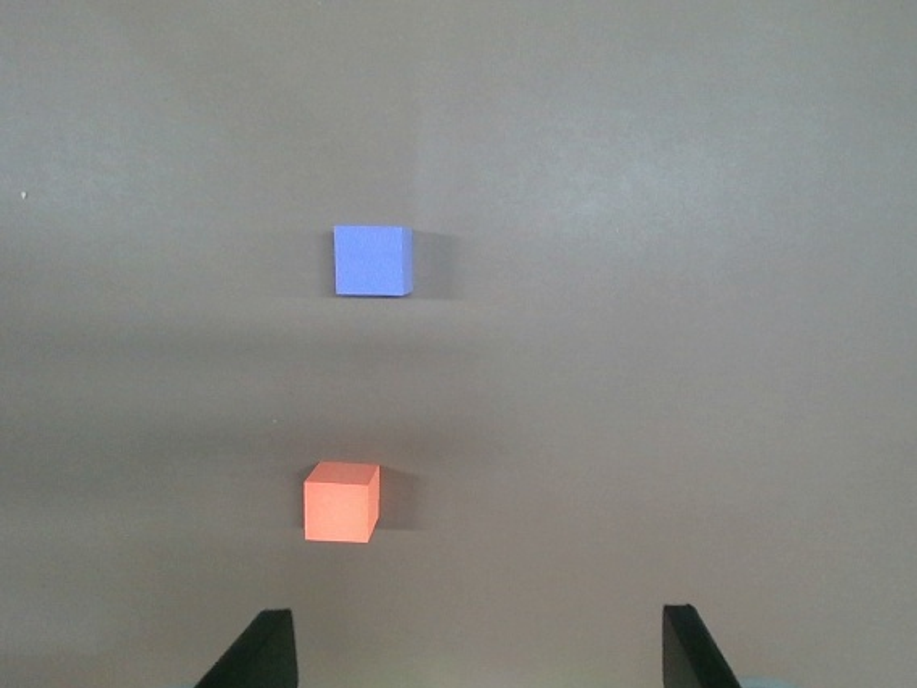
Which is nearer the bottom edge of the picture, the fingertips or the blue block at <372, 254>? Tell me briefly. The fingertips are closer to the bottom edge than the blue block at <372, 254>.
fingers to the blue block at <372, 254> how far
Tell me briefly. The gap is 44.3 centimeters.
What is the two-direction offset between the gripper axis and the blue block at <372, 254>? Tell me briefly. Move 11.6 centimeters left and 13.4 centimeters up.
